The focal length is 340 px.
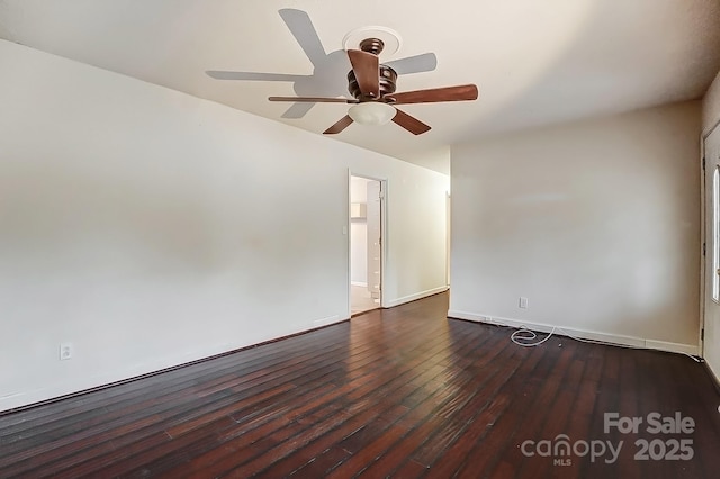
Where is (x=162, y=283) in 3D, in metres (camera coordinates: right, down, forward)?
(-1.69, 0.38, 2.92)

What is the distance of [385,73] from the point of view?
7.30ft

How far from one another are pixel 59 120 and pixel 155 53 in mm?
851

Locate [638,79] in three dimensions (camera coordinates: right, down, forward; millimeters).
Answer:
(2261, -1302, 2764)

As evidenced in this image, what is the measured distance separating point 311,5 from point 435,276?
5508mm

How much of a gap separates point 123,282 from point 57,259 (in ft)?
1.44

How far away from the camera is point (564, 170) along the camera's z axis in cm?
390

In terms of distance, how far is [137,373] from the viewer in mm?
2773

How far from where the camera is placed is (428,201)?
6.37 meters

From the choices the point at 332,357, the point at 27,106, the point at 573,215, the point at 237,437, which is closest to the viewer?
the point at 237,437

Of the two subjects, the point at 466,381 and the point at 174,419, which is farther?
the point at 466,381

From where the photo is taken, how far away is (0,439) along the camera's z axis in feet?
6.40

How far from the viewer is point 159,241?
290 cm

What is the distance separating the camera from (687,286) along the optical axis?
325cm

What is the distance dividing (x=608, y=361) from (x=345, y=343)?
248cm

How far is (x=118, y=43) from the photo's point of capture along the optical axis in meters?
2.24

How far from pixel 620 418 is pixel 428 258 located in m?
4.32

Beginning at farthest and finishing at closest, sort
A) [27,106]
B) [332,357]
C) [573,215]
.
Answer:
[573,215]
[332,357]
[27,106]

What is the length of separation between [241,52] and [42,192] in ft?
5.55

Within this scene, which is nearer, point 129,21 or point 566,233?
point 129,21

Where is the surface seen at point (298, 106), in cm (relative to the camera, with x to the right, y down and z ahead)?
(-58, -126, 322)

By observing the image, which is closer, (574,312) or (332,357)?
(332,357)

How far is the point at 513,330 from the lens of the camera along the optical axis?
4.17m
